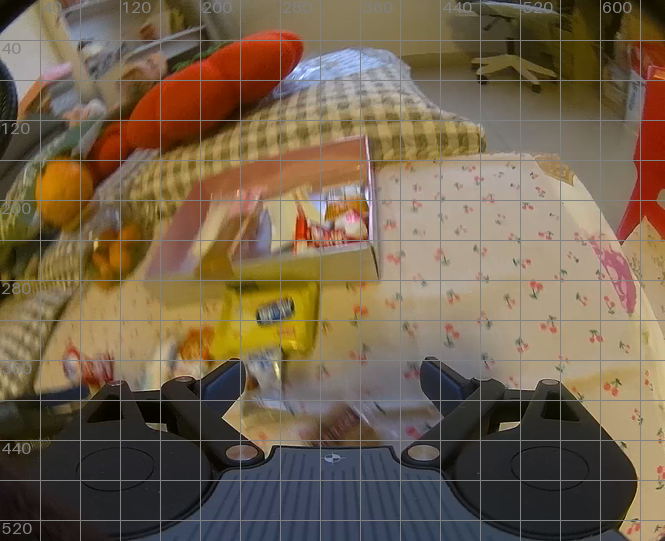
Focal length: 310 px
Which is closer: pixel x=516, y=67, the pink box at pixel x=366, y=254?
Going with the pink box at pixel x=366, y=254.
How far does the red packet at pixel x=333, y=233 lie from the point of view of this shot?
Estimated at 10.8 in.
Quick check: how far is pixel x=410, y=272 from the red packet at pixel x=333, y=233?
3.0 in
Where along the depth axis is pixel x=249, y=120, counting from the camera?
Looks like 17.1 in.
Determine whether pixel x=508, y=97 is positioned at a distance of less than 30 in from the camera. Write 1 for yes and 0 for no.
0
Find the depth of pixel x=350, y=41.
Around 63.3 in.
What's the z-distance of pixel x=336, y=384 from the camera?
It's 8.6 in away.
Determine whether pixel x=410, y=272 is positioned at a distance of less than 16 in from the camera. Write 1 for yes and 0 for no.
1
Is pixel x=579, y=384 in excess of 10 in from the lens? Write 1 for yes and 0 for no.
0
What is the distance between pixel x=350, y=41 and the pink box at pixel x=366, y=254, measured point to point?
Approximately 84.0 in.
